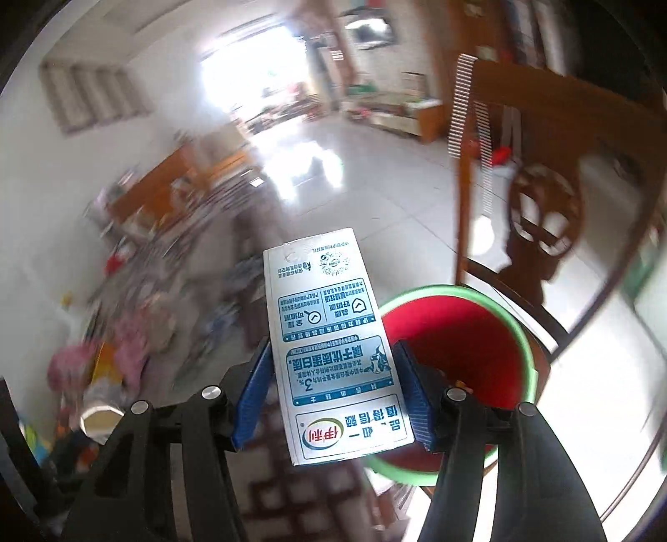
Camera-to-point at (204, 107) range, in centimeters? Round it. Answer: 265
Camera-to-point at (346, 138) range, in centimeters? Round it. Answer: 283
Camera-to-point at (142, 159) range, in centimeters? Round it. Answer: 162
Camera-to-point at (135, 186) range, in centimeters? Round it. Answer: 64
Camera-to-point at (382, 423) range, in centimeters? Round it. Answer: 9
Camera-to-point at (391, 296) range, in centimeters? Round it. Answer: 117
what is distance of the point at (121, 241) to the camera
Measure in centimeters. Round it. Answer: 98
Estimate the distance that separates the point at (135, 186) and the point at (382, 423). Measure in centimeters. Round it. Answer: 96
